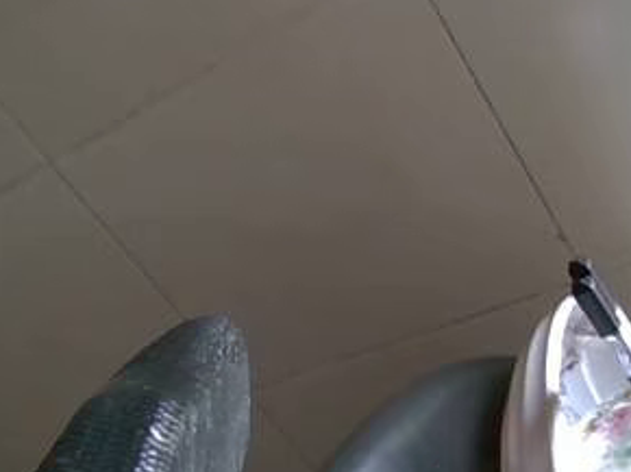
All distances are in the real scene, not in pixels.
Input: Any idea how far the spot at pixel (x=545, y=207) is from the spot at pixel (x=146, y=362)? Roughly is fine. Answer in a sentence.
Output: The distance of the spot at pixel (x=545, y=207) from the spot at pixel (x=146, y=362) is about 40 centimeters.
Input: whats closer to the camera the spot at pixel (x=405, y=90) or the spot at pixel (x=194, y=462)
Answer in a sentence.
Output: Looking at the spot at pixel (x=405, y=90) and the spot at pixel (x=194, y=462), what sits nearer the lens is the spot at pixel (x=194, y=462).
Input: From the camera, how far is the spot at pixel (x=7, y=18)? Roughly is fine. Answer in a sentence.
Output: Seen from the camera, the spot at pixel (x=7, y=18) lies at a depth of 49 centimeters.
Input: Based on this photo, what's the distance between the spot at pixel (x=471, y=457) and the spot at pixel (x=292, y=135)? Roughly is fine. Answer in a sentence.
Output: The distance from the spot at pixel (x=471, y=457) to the spot at pixel (x=292, y=135) is 24 centimeters.
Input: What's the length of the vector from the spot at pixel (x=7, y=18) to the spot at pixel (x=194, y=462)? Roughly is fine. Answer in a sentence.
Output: The distance from the spot at pixel (x=7, y=18) to the spot at pixel (x=194, y=462) is 46 centimeters.
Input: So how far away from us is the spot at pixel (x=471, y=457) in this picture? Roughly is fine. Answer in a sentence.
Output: From the viewpoint of this photo, the spot at pixel (x=471, y=457) is 30 centimeters away.
